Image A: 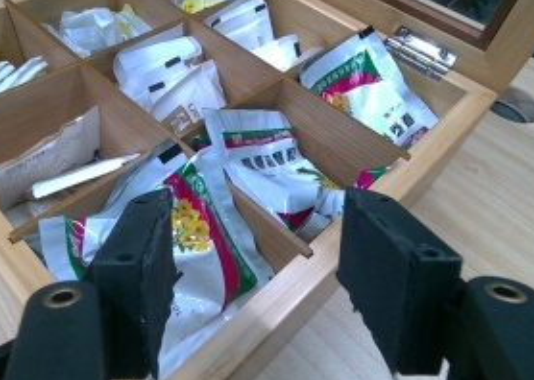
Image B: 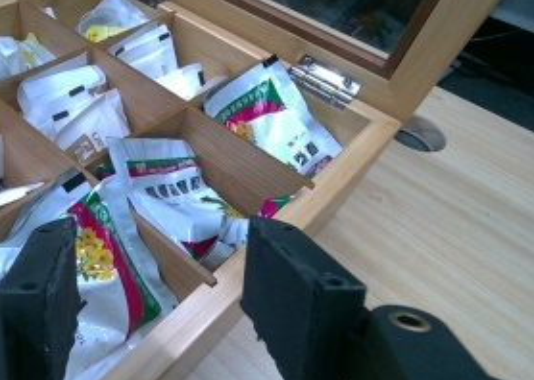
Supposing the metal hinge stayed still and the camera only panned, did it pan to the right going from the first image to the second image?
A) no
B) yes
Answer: B) yes
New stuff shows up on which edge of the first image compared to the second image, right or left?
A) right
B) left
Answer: B) left
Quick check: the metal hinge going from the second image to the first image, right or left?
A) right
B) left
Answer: A) right
